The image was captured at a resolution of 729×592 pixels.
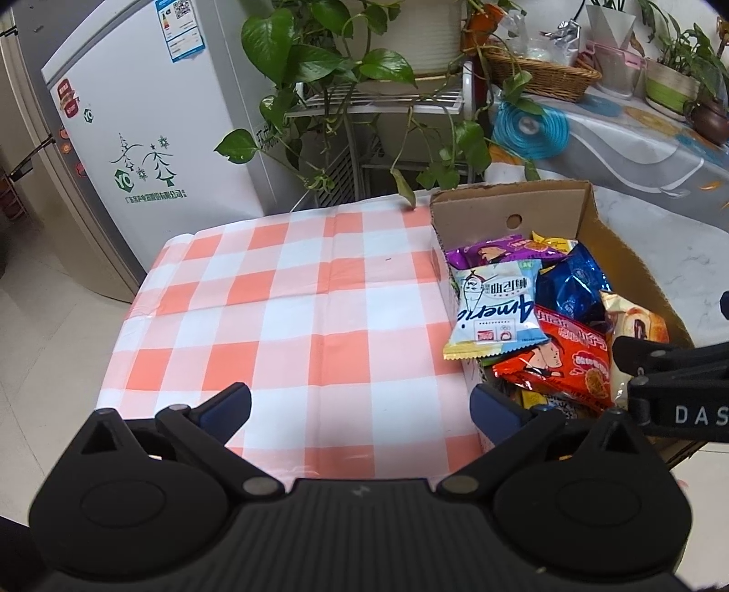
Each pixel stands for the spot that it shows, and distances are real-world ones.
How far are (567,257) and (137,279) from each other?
1.006 meters

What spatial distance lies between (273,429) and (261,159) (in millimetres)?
384

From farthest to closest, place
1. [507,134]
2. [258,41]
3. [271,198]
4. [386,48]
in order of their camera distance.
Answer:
[271,198] → [507,134] → [386,48] → [258,41]

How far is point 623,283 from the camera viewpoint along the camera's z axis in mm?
265

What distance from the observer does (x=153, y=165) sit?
474 mm

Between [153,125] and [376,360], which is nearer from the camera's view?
[376,360]

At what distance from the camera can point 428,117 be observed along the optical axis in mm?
367

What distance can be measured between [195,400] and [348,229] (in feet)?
0.930

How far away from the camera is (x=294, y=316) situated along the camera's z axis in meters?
0.342

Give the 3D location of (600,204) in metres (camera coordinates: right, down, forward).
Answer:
(0.366, -0.155, 0.406)

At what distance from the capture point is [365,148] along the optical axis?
659 mm

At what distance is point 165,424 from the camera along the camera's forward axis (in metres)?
0.078

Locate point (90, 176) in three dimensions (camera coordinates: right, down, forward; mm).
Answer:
(-625, -302, 556)

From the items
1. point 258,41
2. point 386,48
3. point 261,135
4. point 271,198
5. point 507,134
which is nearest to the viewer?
point 258,41

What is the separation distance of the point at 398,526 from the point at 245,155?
40.5 centimetres

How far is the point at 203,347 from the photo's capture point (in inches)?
13.04

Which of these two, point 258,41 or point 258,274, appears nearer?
point 258,41

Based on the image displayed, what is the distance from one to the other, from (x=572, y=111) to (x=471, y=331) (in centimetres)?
38.1

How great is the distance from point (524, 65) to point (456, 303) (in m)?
0.391

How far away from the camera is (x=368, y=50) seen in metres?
0.292

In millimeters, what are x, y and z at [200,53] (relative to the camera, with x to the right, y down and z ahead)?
(-199, -315, 301)

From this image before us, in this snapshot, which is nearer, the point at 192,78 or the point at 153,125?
the point at 192,78

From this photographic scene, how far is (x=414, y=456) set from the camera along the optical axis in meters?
0.235
